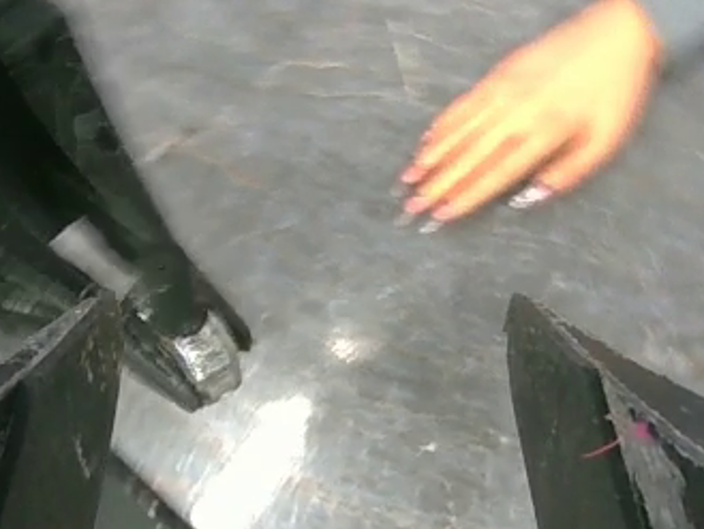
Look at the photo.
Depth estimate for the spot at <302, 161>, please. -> approximately 550 millimeters
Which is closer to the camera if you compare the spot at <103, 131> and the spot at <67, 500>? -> the spot at <67, 500>
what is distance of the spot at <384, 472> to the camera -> approximately 487 millimeters
